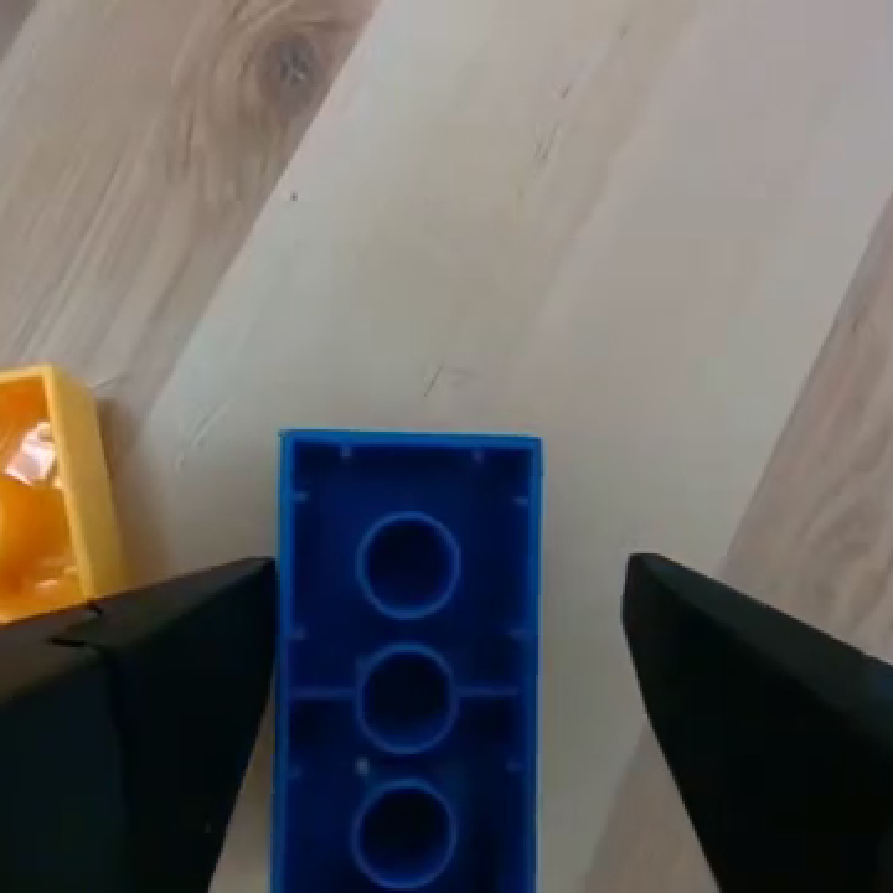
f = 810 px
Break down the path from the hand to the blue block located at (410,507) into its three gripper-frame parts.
0.2 inches to the left, then 0.5 inches up, then 0.0 inches back
